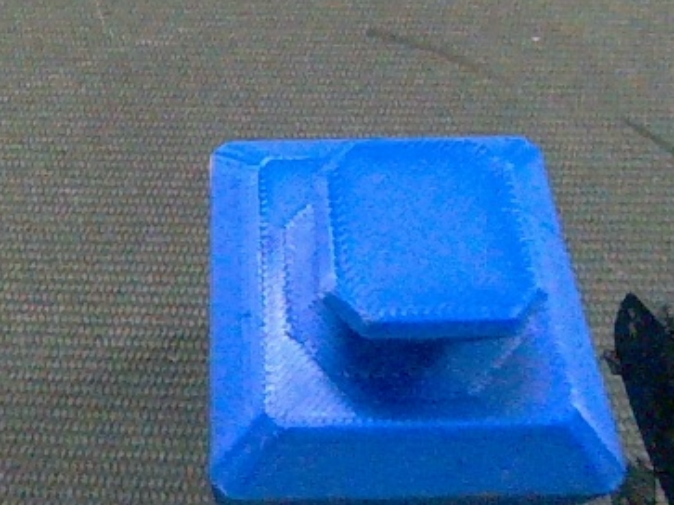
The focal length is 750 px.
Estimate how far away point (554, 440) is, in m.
0.076
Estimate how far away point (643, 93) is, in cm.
19.7
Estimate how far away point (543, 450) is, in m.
0.076
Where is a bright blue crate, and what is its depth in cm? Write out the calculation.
Pixel: (409, 390)
Edges: (212, 344), (589, 338)
Size in pixels = sqrt((589 - 212)^2 + (344 - 338)^2) = 377 px
Physical size: about 4.1 cm
Depth = focal length * physical size / size in pixels = 750 * 4.1 / 377 = 8.2 cm
